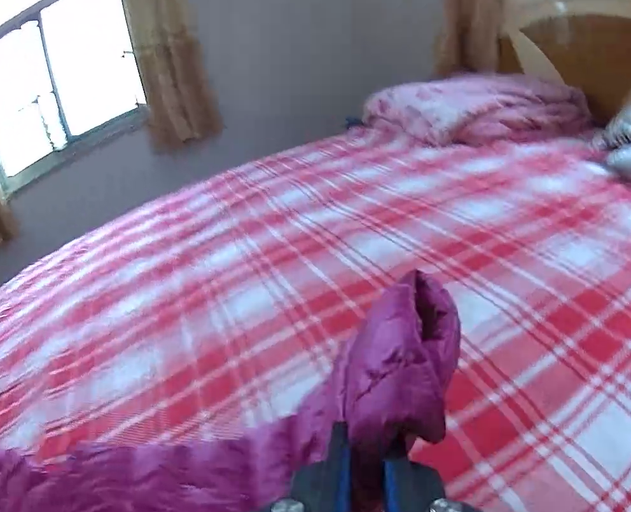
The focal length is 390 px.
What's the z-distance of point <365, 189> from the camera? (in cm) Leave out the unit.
68.6
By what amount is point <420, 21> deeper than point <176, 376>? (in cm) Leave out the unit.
125.8
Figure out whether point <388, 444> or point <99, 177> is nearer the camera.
point <388, 444>
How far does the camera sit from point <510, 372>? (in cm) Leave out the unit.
24.3
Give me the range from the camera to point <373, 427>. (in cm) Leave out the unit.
10.1
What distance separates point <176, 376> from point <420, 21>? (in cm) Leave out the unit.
189.4
